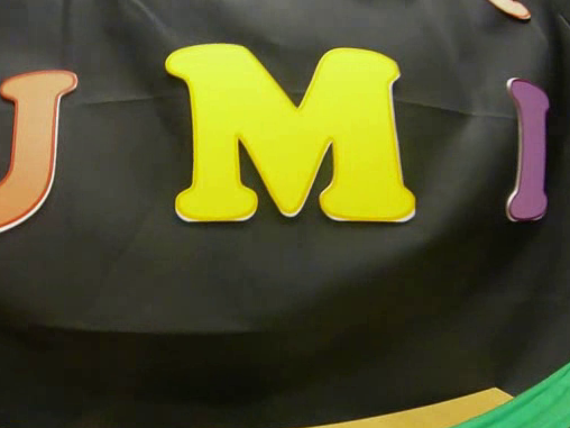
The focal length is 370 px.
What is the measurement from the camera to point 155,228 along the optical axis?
415 millimetres

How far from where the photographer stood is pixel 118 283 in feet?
1.28

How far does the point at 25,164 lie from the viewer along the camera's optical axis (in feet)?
1.19

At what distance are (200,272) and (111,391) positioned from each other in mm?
227

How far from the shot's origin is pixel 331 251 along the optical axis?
48.5 cm

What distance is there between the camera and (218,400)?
1.432ft

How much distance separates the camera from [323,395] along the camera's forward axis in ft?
1.61

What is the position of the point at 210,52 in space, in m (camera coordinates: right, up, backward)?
(-0.078, 0.257, -0.454)

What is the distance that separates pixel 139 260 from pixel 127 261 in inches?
0.61

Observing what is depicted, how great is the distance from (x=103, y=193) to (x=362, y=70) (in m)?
0.44

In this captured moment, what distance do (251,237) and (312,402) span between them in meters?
0.30

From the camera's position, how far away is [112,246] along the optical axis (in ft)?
1.29

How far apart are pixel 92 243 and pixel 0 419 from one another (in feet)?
1.17

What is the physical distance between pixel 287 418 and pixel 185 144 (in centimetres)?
47.0

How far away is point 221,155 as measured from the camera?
1.470ft

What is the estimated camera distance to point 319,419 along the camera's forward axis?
0.49 m

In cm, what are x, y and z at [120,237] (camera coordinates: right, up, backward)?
(-19.6, -3.0, -39.8)

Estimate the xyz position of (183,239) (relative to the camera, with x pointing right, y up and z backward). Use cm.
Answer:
(-12.4, -3.6, -42.5)
